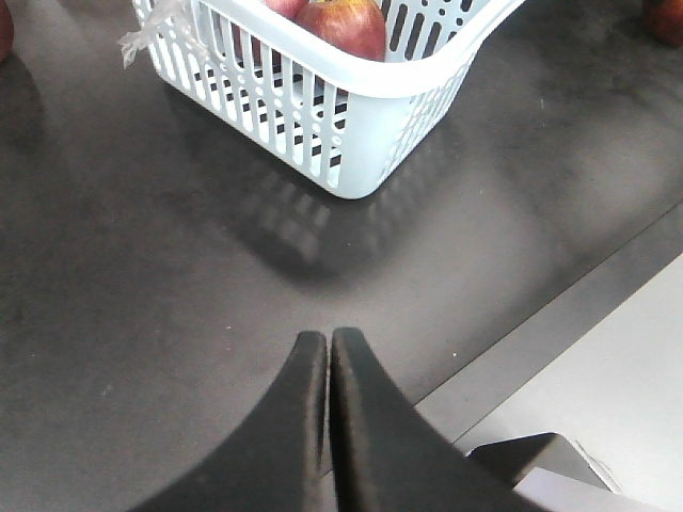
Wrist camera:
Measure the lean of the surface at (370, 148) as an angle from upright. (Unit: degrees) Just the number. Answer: 6
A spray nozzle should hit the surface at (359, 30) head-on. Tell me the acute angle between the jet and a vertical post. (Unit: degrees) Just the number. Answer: 50
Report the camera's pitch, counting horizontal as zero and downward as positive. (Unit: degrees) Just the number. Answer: 60
